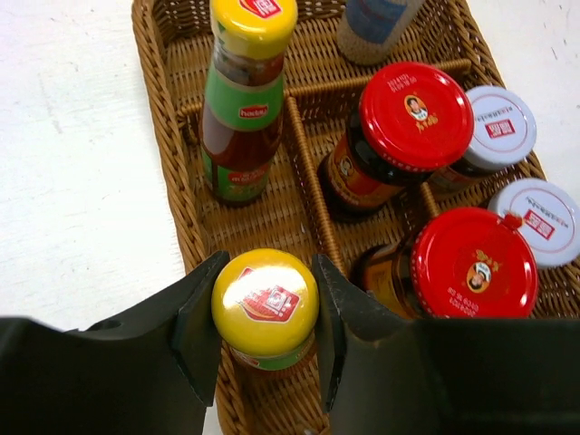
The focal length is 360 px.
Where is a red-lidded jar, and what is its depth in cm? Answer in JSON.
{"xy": [410, 127], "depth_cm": 19.1}
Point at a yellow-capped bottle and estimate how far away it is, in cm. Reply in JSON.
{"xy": [240, 126], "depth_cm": 18.4}
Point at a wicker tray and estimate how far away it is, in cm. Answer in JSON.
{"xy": [324, 85], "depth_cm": 28.5}
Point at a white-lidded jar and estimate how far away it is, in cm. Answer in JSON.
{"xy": [546, 208], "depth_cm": 23.5}
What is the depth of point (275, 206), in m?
0.312
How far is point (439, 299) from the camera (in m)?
0.171
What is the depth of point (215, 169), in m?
0.239
